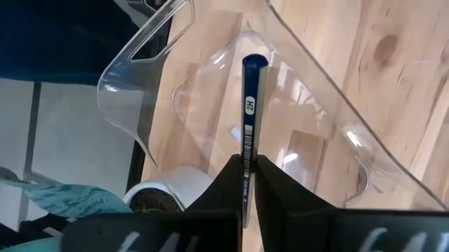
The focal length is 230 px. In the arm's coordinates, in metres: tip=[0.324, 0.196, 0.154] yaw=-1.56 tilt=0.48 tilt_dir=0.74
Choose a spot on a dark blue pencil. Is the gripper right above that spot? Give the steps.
Dark blue pencil: at (248, 120)
Where the gripper would land: (284, 141)
Gap right in the image ≈ 0.005 m, ignoring height (the point only appears left of the landing spot because of the viewpoint)
Gap up in the image ≈ 0.021 m
Image right, in the arm's axes = (cos(yaw), sin(yaw)) = (cos(-1.56), sin(-1.56)) = (0.011, -1.000)
Image up, in the arm's axes = (-sin(yaw), cos(yaw)) = (1.000, 0.011)
Move = gap right × image right + gap up × image up = 0.005 × (0.011, -1.000) + 0.021 × (1.000, 0.011) = (0.021, -0.005) m
Target = tip + move = (0.324, 0.196) + (0.021, -0.005) = (0.345, 0.191) m
Length of the move = √(0.021² + (-0.005)²) = 0.022 m
Lined up (within 0.02 m)? 0.022 ≥ 0.02, so no
